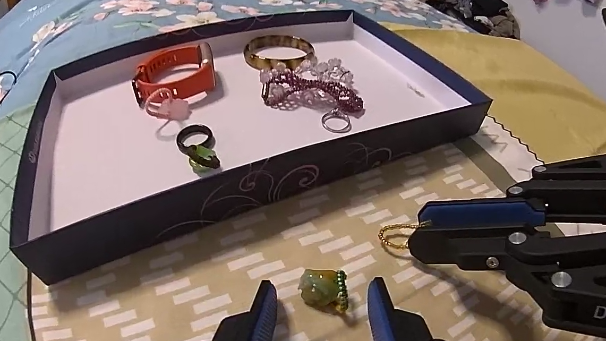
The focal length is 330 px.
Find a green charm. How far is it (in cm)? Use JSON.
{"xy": [323, 288], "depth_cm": 12.3}
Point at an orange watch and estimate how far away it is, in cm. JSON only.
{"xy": [202, 79], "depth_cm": 20.3}
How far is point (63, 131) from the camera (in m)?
0.179
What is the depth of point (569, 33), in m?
1.084
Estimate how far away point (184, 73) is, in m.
0.236
